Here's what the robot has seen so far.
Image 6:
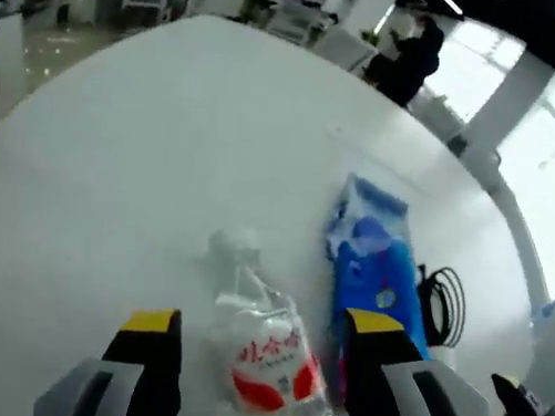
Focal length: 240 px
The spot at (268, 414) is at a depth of 8.0 cm.
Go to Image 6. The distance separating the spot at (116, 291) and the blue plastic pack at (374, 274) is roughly 19.7 cm.
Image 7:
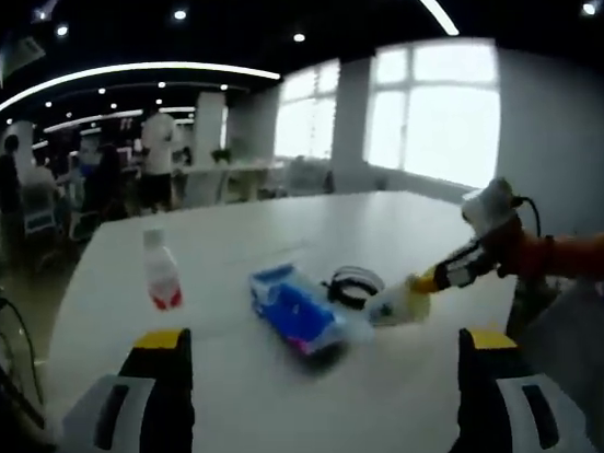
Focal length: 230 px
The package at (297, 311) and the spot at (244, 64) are 484.9 cm apart.
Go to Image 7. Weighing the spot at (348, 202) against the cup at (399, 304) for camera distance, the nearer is the cup at (399, 304).
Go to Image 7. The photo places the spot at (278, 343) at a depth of 31.3 cm.
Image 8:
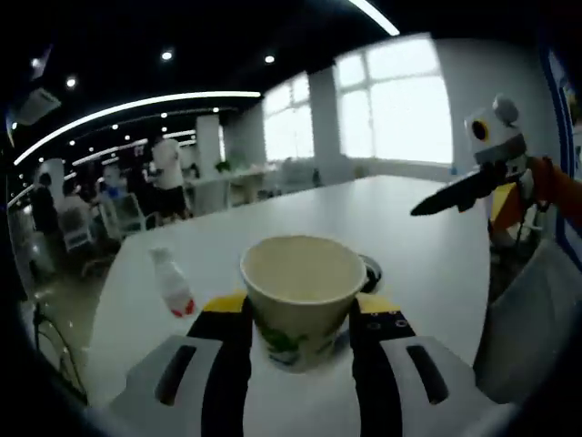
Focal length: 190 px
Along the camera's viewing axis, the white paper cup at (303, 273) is 11.7 cm out.
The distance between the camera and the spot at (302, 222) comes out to 76.4 cm.
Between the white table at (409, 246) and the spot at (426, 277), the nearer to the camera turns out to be the spot at (426, 277).
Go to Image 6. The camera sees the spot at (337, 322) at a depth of 15.8 cm.
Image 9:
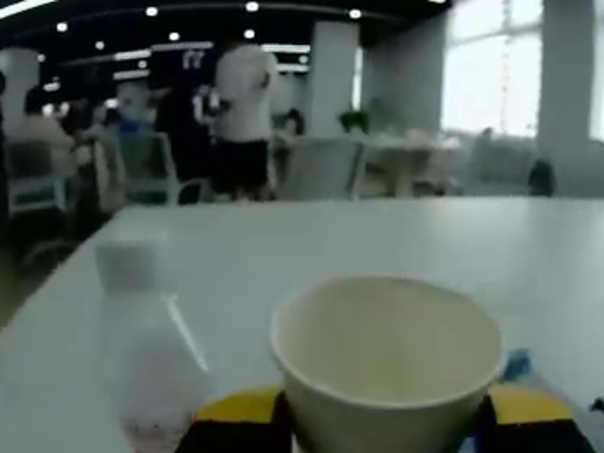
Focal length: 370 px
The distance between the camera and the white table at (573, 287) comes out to 41.3 cm.
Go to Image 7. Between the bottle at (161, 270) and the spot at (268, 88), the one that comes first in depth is the bottle at (161, 270).
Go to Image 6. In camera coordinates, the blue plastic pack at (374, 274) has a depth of 18.0 cm.
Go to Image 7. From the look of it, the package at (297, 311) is 33.3 cm from the camera.
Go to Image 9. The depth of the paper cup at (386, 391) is 11.1 cm.
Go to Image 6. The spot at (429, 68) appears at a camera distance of 157.0 cm.
